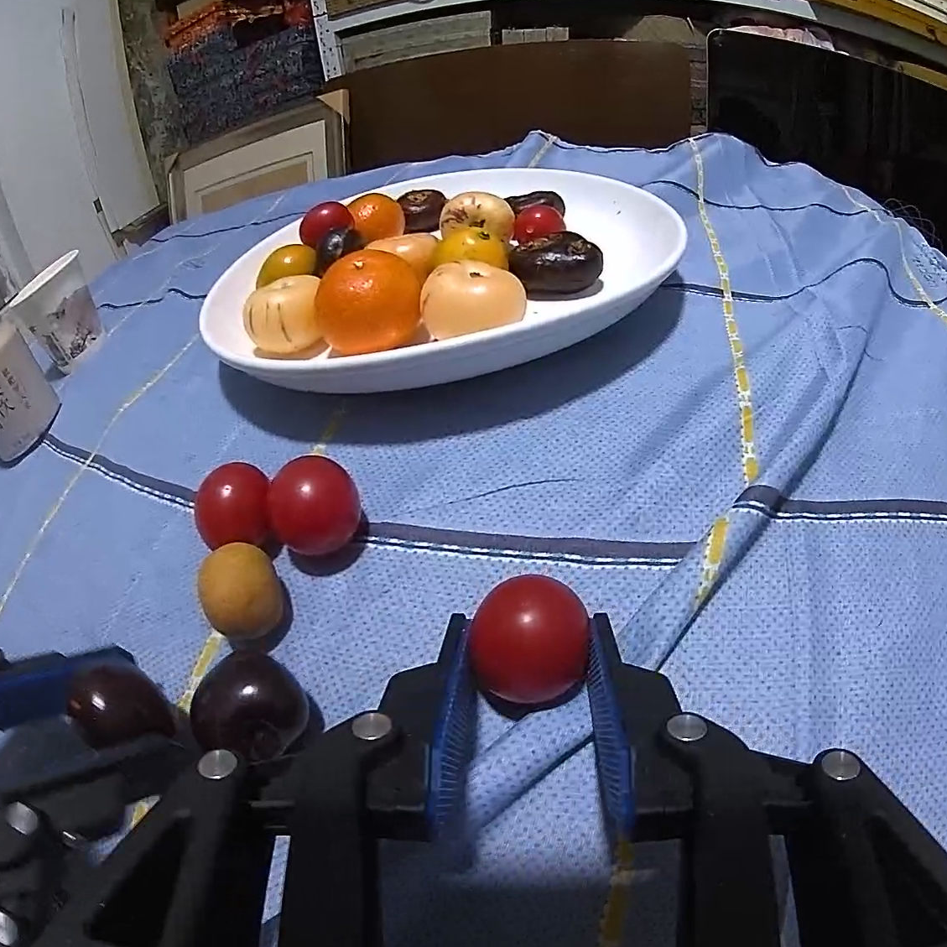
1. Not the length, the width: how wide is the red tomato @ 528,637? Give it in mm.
Approximately 26 millimeters
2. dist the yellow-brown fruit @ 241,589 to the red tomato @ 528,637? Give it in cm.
Approximately 8.1 centimeters
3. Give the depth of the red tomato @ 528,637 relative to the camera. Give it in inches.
Approximately 4.2 inches
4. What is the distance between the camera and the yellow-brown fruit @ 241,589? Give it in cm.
Approximately 12.4 centimeters
